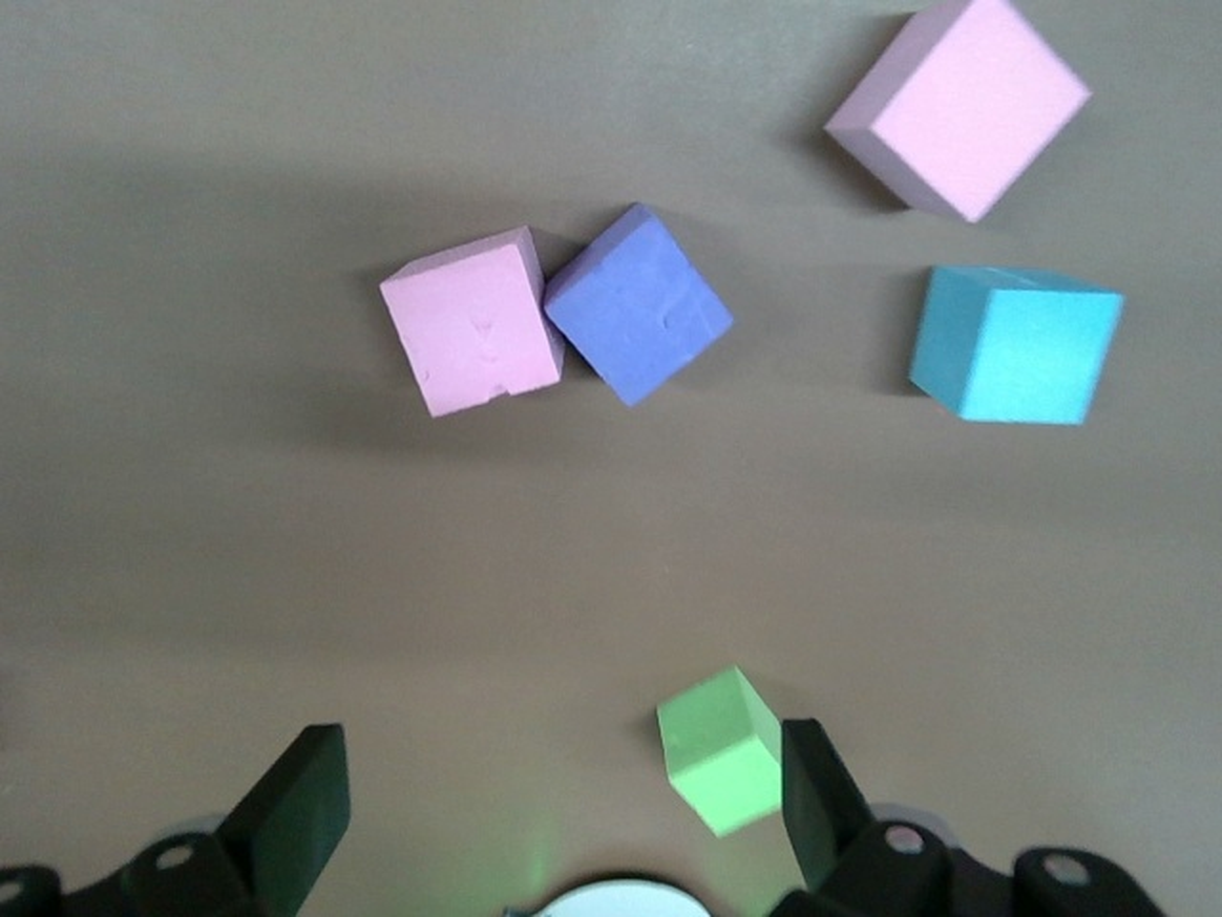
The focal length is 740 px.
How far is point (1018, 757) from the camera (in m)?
0.513
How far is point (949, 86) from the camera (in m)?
0.276
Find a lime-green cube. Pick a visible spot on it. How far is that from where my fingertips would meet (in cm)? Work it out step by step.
Where the fingertips would meet: at (566, 730), depth: about 16.4 cm
Lime-green cube: at (720, 749), depth: about 42.7 cm
Ahead = object depth - fingertip depth = 42.7 - 16.4 = 26.3 cm
Right of the fingertips: about 7.2 cm
Down from the fingertips: about 10.8 cm
Straight-line distance = sqrt(ahead^2 + right^2 + down^2) = sqrt(26.3^2 + 7.2^2 + 10.8^2) = 29.3 cm
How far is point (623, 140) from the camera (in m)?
0.337
